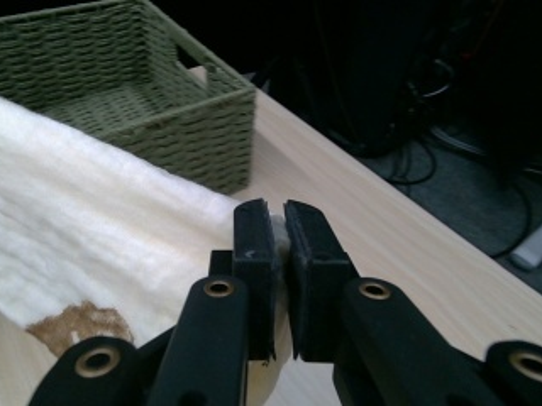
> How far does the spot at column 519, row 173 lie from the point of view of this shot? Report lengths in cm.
It's about 130.0 centimeters away.
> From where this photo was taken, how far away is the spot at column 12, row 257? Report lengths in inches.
It's about 4.7 inches away.
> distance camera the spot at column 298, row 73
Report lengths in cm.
141.6 centimeters or so.
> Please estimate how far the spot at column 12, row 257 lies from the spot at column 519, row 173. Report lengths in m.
roughly 1.497 meters
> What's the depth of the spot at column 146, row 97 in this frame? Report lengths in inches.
I'd estimate 19.9 inches.
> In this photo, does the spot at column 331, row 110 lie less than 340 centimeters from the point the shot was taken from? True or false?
True
